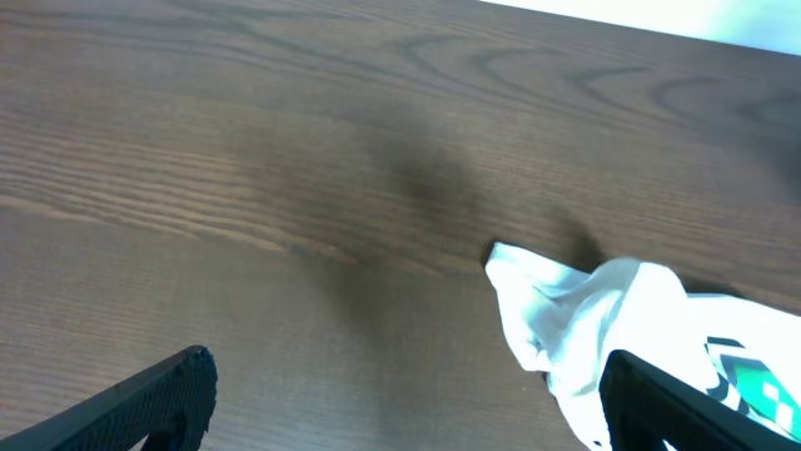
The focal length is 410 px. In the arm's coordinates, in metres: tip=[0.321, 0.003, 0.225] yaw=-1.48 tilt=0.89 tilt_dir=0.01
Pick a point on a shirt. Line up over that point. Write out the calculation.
Shirt: pixel (587, 312)
Going straight down, the gripper lands at: (372, 398)
Offset right in the image ≈ 0.135 m
Offset up in the image ≈ 0.049 m
Image right, in the arm's axes = (cos(yaw), sin(yaw)) = (cos(-1.48), sin(-1.48)) = (0.091, -0.996)
Image up, in the arm's axes = (-sin(yaw), cos(yaw)) = (0.996, 0.091)
Move = offset right × image right + offset up × image up = 0.135 × (0.091, -0.996) + 0.049 × (0.996, 0.091) = (0.061, -0.130) m
Target = tip + move = (0.321, 0.003) + (0.061, -0.130) = (0.382, -0.127) m
Length of the move = √(0.061² + (-0.130)²) = 0.144 m
Lined up before moving (within 0.02 m)? 0.144 ≥ 0.02, so no
